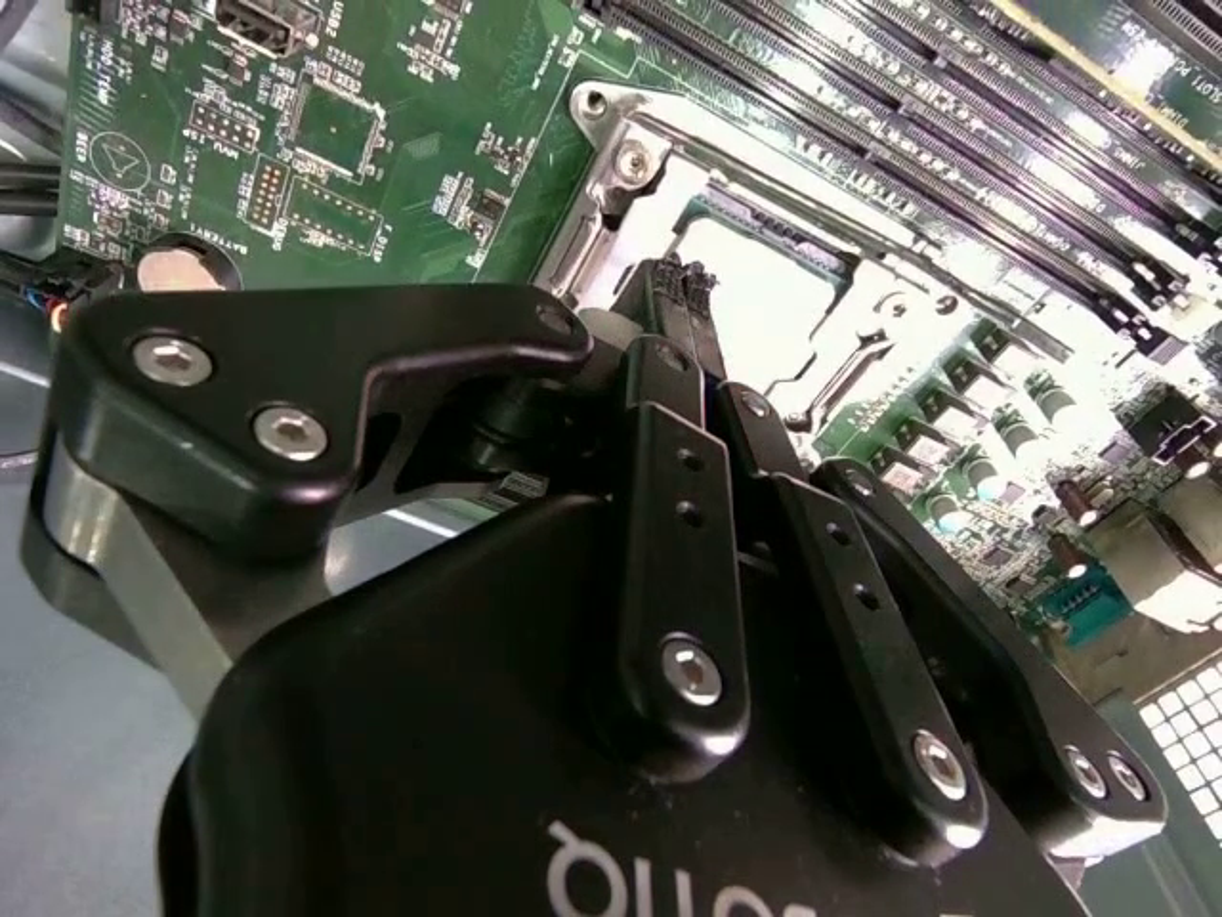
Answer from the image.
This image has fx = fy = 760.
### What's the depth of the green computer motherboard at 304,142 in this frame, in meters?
About 0.16 m.

